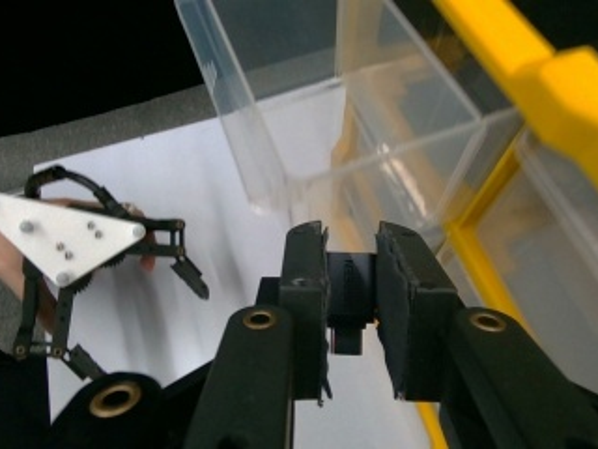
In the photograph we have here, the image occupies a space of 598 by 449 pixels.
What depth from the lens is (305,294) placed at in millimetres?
76

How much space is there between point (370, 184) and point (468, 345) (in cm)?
8.3

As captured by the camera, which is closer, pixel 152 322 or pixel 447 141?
pixel 447 141

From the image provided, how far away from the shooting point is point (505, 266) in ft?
0.583

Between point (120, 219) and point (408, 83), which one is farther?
point (120, 219)

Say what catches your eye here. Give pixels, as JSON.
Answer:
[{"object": "drawer", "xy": [288, 94]}]

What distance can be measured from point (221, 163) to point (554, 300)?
390mm

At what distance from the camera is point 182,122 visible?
1087 mm

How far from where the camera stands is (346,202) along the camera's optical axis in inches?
5.66

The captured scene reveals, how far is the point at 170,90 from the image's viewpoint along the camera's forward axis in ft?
3.469

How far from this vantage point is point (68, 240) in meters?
0.257

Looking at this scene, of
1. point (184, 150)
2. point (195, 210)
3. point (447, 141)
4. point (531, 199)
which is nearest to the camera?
point (447, 141)

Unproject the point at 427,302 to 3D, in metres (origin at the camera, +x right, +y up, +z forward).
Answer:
(0.023, -0.014, 0.072)

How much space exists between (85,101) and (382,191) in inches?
41.37

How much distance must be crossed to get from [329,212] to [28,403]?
0.457 metres

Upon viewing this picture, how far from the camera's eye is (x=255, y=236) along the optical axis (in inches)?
17.24

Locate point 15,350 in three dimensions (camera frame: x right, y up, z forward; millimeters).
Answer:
(-192, -86, 278)

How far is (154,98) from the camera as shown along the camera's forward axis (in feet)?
3.448
